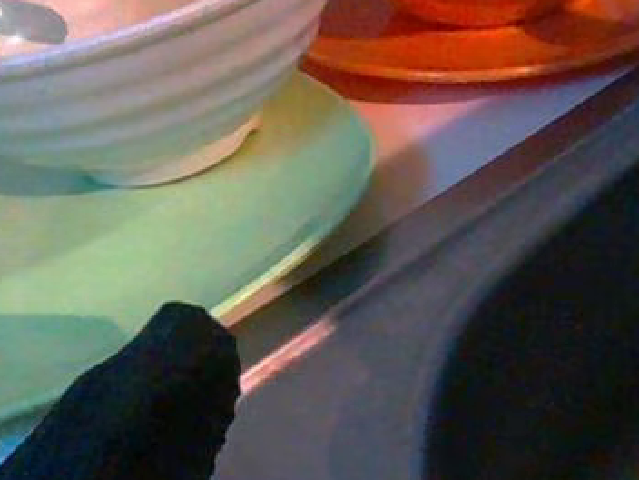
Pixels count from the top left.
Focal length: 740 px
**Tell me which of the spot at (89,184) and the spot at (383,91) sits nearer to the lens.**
the spot at (89,184)

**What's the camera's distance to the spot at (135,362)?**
8.5 centimetres

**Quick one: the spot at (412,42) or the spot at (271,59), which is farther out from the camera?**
the spot at (412,42)

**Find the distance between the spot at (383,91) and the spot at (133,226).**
12.1 centimetres

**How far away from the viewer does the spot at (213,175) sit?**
25.3 centimetres

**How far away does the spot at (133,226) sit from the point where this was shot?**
24.0 centimetres

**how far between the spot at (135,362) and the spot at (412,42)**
26.3 centimetres

